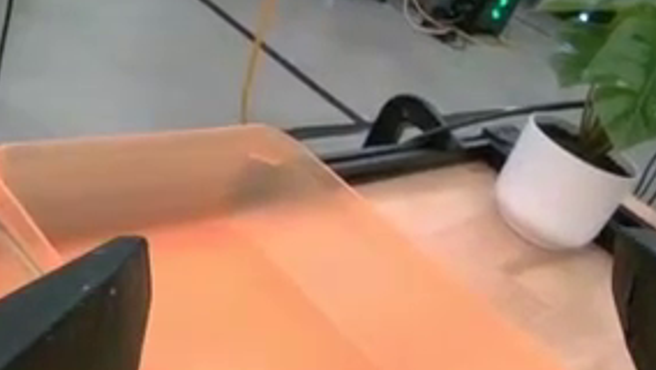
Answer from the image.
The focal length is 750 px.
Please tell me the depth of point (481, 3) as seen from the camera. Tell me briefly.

Seen from the camera, point (481, 3) lies at a depth of 472 cm.

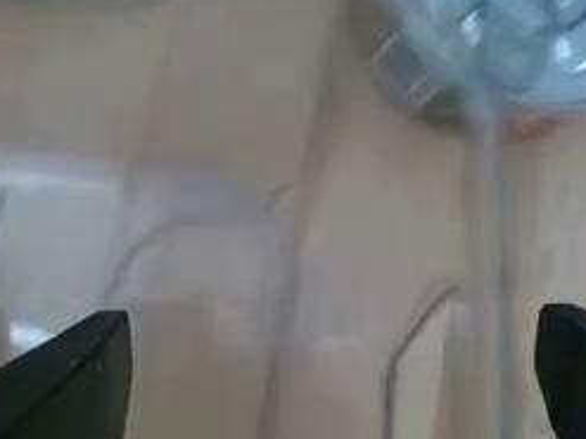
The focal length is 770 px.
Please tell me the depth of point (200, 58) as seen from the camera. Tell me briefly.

Seen from the camera, point (200, 58) lies at a depth of 21 cm.

